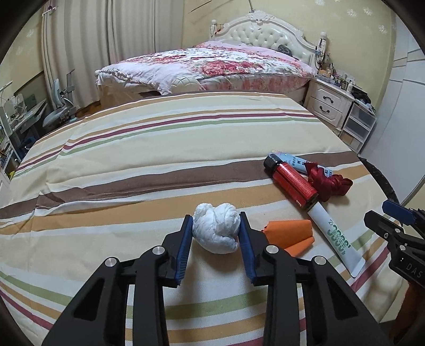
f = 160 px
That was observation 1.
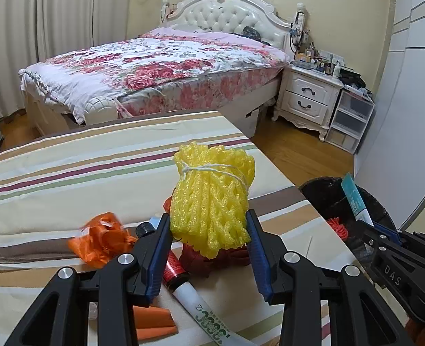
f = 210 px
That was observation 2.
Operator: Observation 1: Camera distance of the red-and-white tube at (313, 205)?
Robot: 14.1 centimeters
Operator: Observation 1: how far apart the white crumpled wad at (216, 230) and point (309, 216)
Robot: 10.5 centimeters
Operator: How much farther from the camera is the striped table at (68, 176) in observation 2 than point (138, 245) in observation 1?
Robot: 13.8 centimeters
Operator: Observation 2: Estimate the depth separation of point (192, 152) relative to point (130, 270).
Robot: 6.3 centimeters
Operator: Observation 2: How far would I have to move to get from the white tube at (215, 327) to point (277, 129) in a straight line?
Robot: 181.6 centimeters
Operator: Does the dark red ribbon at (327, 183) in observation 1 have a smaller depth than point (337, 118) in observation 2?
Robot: yes
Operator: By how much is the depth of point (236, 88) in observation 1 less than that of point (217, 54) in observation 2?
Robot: 46.3 centimeters
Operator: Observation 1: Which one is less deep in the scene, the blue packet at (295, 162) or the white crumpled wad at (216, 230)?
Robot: the white crumpled wad
